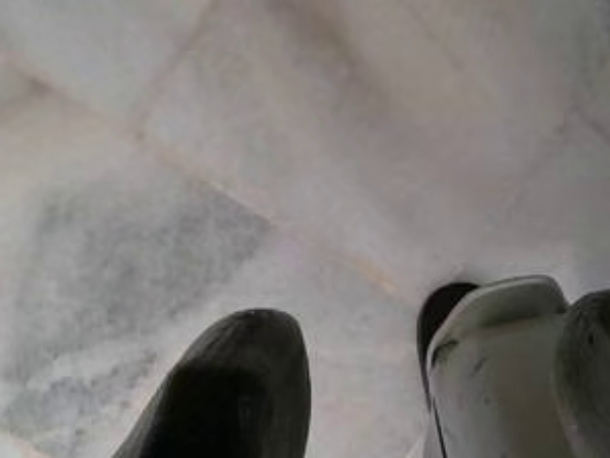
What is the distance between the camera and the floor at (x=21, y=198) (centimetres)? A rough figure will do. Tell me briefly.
Somewhere near 68cm.
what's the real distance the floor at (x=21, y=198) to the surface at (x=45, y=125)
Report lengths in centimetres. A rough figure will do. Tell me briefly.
Somewhere around 6cm.
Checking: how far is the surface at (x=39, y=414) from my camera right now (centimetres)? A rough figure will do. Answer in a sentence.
Its depth is about 67cm.
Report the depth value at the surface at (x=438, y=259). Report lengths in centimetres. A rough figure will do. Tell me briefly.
Looks like 63cm.
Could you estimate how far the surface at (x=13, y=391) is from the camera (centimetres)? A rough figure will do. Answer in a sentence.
It's roughly 67cm from the lens.
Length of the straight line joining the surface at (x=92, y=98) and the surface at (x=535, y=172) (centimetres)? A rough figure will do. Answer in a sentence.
The distance is about 35cm.
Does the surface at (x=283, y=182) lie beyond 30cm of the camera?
yep
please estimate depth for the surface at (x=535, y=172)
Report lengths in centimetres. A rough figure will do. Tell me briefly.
Somewhere near 62cm.
